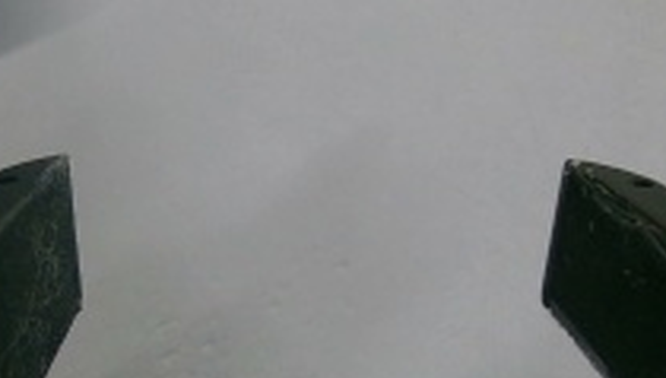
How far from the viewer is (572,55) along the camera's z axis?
211 mm

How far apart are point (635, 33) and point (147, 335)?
0.172 metres

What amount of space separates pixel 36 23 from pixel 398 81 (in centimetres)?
9.7

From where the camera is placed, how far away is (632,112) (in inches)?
8.12

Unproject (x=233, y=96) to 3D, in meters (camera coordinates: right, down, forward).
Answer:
(-0.026, -0.024, 0.177)

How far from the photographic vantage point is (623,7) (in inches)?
8.89

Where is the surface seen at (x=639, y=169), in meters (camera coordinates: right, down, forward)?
(0.083, -0.005, 0.197)

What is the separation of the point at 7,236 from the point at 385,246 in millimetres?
103

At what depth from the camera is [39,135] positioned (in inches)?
6.31

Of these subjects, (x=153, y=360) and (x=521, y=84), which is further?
(x=521, y=84)

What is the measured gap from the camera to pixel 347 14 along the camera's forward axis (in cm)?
19.9

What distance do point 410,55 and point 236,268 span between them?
0.082 metres

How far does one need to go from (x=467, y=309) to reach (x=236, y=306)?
0.180 ft

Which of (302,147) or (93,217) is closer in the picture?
(93,217)

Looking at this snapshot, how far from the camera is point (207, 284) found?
0.502 ft

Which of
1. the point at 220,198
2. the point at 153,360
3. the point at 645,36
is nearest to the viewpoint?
the point at 153,360

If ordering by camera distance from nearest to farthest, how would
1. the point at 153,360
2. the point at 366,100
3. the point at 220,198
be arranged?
the point at 153,360 → the point at 220,198 → the point at 366,100

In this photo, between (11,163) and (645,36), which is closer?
(11,163)

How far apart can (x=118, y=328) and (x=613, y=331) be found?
98 millimetres

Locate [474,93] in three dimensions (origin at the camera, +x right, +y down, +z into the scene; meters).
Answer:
(0.038, -0.026, 0.196)

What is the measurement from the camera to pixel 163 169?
163mm

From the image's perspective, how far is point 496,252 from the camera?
0.174 m

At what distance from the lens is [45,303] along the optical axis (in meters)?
0.090
